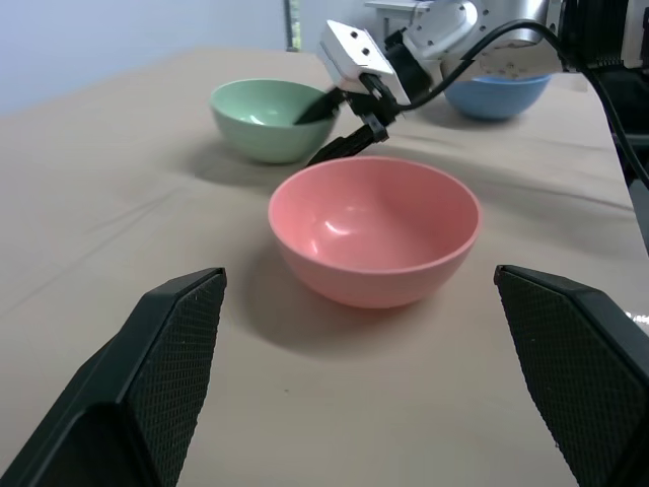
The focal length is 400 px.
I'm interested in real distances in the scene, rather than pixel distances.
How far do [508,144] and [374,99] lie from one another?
0.204 m

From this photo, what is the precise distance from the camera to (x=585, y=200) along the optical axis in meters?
0.361

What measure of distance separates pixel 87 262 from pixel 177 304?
0.282 m

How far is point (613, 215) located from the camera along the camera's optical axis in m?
0.342

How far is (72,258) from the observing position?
1.025 ft

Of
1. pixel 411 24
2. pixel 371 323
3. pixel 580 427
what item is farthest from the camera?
pixel 411 24

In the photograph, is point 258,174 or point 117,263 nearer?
point 117,263

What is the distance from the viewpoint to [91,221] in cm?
35.3

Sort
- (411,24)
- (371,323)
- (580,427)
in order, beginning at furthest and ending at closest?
(411,24), (371,323), (580,427)

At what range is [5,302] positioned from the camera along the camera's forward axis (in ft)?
0.909

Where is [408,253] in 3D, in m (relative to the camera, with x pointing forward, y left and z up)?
(0.295, -0.061, -0.006)

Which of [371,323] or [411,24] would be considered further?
[411,24]

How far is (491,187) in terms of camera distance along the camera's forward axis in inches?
14.92

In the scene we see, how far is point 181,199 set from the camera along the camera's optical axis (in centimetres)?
37.6

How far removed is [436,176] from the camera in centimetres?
29.3

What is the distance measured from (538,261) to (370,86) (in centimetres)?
18.7

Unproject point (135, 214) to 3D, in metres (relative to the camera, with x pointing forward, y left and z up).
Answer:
(0.358, 0.170, 0.027)

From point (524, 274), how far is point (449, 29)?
0.297m

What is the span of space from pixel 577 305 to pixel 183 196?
1.186ft

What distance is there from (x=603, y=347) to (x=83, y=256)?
34.4cm

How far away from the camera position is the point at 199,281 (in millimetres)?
88

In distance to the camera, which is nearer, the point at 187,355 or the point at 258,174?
the point at 187,355

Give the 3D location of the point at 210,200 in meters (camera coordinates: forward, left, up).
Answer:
(0.372, 0.106, 0.042)
